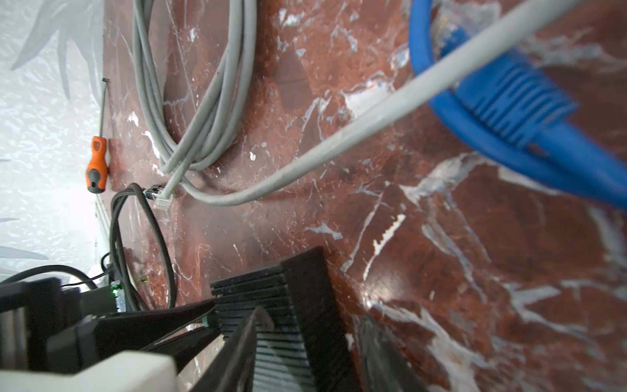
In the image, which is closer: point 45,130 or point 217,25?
point 217,25

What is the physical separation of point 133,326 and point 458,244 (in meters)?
0.15

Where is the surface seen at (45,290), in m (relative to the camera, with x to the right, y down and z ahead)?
(-0.143, 0.047, 0.120)

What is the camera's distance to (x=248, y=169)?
14.4 centimetres

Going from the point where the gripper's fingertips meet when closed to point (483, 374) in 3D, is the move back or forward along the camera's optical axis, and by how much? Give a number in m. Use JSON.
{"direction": "back", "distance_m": 0.023}

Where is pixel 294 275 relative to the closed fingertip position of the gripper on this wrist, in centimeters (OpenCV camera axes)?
(-0.4, -2.0, -0.3)

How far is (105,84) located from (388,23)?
51.9 cm

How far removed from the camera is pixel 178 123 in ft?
0.69

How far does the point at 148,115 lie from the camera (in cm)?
21.6

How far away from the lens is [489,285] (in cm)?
6.8

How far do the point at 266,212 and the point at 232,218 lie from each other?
37 millimetres

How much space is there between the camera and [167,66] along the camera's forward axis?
0.717 feet

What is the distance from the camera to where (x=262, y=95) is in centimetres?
13.1

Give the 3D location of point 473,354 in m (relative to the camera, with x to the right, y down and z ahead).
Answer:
(0.055, 0.048, 0.072)

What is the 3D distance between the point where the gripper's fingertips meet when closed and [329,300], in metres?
0.01

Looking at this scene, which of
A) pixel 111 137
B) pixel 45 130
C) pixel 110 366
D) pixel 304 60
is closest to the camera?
pixel 110 366

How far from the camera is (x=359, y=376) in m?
0.10

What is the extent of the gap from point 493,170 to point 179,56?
0.800 ft

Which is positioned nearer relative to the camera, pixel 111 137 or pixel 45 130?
pixel 111 137

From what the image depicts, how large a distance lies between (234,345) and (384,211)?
0.07m

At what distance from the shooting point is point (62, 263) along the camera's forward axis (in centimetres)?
55.8

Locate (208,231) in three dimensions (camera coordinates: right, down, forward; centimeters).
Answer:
(-8.1, 2.6, 18.4)

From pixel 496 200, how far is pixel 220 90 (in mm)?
142

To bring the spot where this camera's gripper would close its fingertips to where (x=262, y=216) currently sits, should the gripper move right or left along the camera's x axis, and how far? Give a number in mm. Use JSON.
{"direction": "left", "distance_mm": 26}

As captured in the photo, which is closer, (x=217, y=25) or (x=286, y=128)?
(x=286, y=128)

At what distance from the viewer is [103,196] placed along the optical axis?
1.579 feet

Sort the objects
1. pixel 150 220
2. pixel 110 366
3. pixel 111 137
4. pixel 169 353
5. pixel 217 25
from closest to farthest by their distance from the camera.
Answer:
pixel 110 366
pixel 169 353
pixel 217 25
pixel 150 220
pixel 111 137
